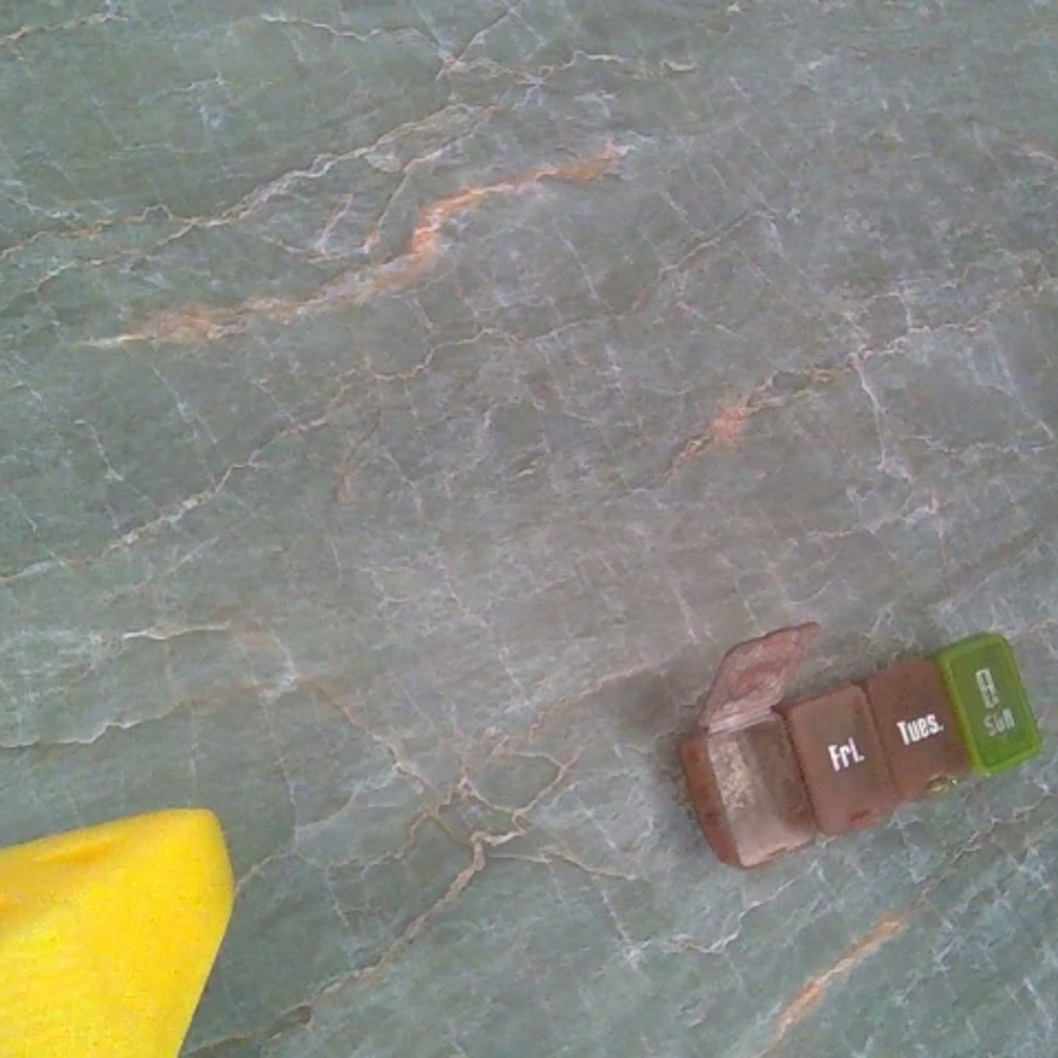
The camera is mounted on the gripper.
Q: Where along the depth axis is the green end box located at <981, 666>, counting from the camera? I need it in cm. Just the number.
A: 27.4
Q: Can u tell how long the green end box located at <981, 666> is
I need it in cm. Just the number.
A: 4.1
